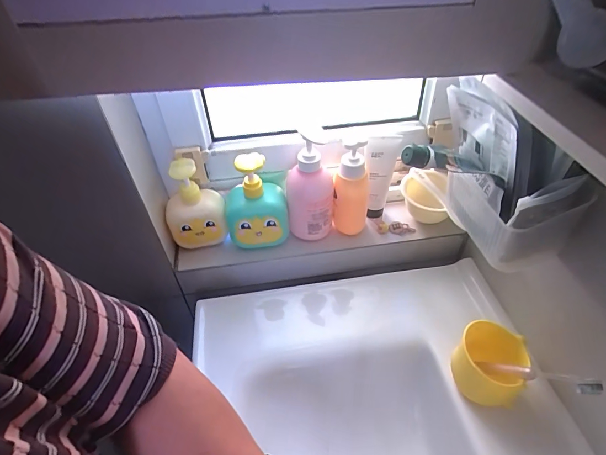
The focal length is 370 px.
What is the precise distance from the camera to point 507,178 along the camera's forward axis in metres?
0.420

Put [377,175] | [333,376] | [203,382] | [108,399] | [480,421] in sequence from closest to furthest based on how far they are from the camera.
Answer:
[108,399], [203,382], [480,421], [333,376], [377,175]

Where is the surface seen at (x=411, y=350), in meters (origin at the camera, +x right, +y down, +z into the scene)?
(0.160, 0.181, 0.546)

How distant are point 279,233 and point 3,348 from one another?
0.445 metres

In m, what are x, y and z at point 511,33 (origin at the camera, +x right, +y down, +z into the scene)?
(0.202, -0.188, 0.359)

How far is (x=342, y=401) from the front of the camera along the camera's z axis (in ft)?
1.883

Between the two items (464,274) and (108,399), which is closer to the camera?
(108,399)

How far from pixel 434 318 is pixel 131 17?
616mm

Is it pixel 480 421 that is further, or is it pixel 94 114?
pixel 480 421

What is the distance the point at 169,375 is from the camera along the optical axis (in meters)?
0.309

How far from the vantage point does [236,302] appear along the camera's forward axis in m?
0.632

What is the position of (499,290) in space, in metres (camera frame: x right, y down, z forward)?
(0.306, 0.098, 0.577)

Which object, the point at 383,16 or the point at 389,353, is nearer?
the point at 383,16

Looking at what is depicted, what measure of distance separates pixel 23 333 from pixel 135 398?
10.5cm

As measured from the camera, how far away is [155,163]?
59.9cm

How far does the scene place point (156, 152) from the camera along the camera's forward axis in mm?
585

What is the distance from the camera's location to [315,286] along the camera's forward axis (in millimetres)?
654

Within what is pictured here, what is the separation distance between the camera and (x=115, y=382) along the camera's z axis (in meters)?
0.271

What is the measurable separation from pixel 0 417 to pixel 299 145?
515mm

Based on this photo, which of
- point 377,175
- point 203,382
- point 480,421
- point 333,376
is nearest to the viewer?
point 203,382

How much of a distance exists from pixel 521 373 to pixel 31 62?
0.602 meters

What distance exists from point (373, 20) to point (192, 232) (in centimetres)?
41.8

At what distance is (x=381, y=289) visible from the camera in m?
0.666
